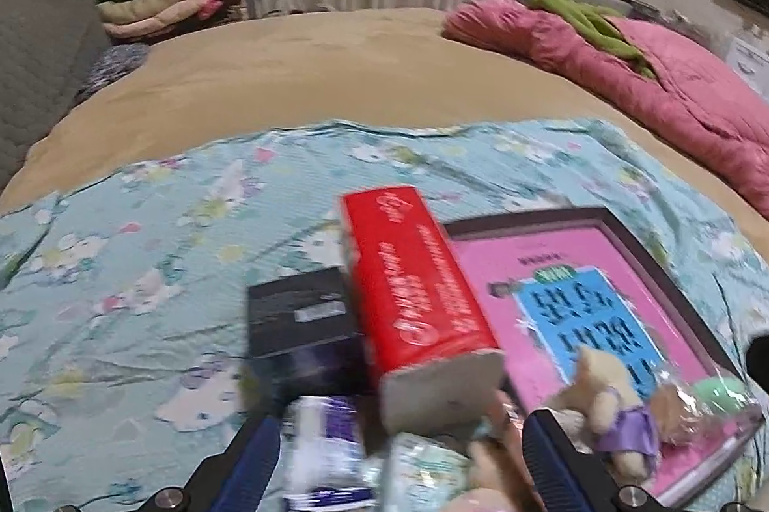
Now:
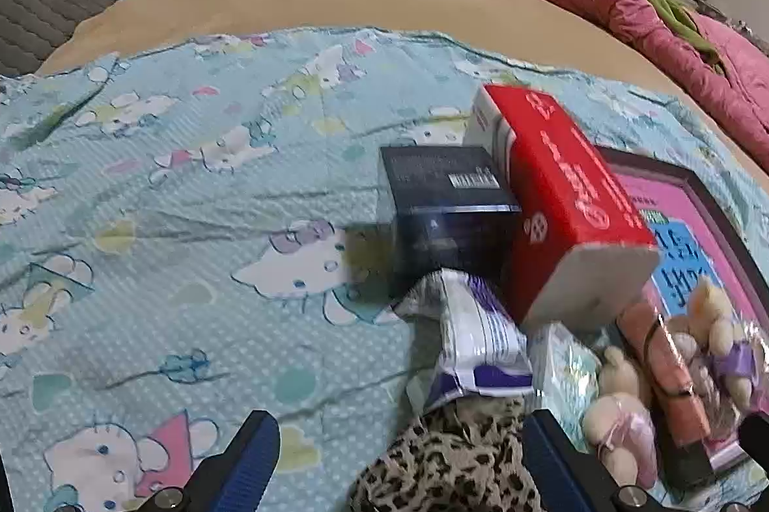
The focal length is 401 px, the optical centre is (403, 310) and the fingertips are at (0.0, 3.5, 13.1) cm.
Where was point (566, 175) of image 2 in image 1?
[396, 293]
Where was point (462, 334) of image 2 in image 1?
[301, 463]
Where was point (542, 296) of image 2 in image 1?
[386, 412]
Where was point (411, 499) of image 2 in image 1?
out of view
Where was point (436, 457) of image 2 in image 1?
out of view
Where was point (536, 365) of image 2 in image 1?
[384, 476]
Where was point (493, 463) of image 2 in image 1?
out of view
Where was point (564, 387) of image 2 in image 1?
[411, 493]
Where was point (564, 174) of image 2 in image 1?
[394, 292]
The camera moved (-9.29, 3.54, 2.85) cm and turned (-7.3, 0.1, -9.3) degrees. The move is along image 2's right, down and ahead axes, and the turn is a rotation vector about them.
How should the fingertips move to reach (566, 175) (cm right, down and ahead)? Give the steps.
In image 1: (396, 293)
Lens distortion: too large to triangulate
Depth: about 20.6 cm
Right of the camera: about 9.3 cm
Down from the camera: about -7.7 cm
From the fingertips = (right, down, depth) - fingertips = (9.3, -7.7, 20.6) - (0.0, 3.5, 13.1) = (9.3, -11.2, 7.5) cm
Between the fingers? no
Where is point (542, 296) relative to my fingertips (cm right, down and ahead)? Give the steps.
In image 1: (386, 412)
Lens distortion: small
With the camera's turn undone = (386, 412) rotated by (7.3, -0.1, 9.3) degrees = (374, 355)
Shift in x = 374 - 542 = -168 px
Pixels from centre = 374 - 403 = -29 px
Depth = (focal length * move right - pixels from centre * move ahead) / shift = (401 * (-9.29) - (-29) * 2.85) / (-168) = (-3725.29 - (-82.65)) / (-168) = -3642.64 / (-168) = 21.7 cm
Right of the camera: about 7.8 cm
Down from the camera: about -0.8 cm
From the fingertips = (right, down, depth) - fingertips = (7.8, -0.8, 21.7) - (0.0, 3.5, 13.1) = (7.8, -4.3, 8.6) cm
Between the fingers? no
